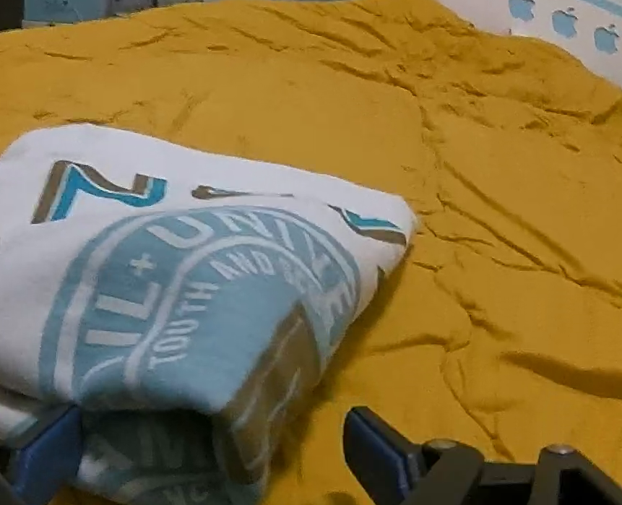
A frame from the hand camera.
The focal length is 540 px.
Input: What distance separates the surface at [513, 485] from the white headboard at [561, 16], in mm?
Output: 1931 mm
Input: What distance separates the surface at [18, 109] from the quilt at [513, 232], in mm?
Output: 471 mm
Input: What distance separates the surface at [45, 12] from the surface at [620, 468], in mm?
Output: 2242 mm
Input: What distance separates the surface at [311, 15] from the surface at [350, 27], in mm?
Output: 107 mm
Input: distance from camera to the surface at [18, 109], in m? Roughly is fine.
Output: 0.46 m
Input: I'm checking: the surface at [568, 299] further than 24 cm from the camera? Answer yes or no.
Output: Yes
